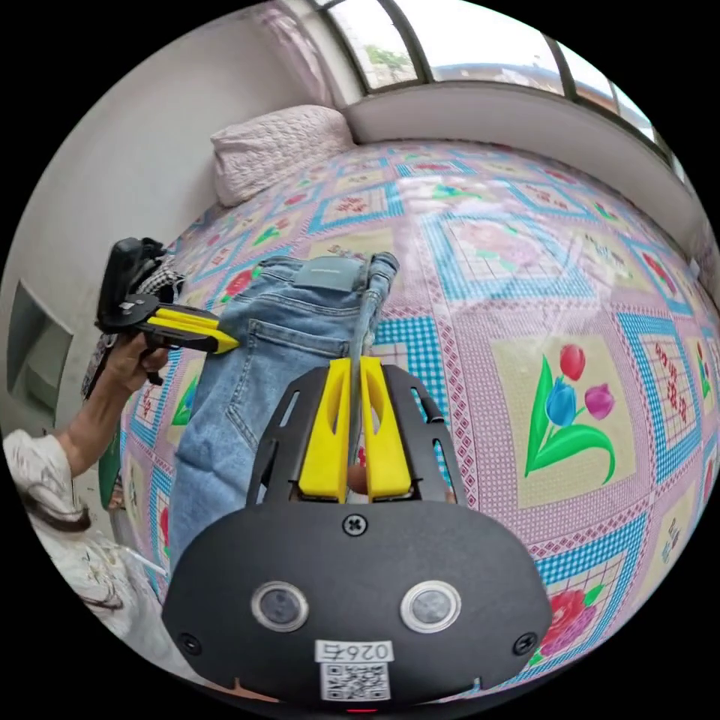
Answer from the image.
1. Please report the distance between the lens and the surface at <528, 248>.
~24.9 centimeters
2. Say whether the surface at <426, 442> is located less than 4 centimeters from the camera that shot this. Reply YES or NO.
NO
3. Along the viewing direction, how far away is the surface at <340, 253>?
~34.4 centimeters
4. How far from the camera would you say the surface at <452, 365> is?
~20.6 centimeters
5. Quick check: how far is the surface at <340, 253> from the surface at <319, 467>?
~36.4 centimeters
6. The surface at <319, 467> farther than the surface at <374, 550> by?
~2.7 centimeters
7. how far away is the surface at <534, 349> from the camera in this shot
~18.4 centimeters
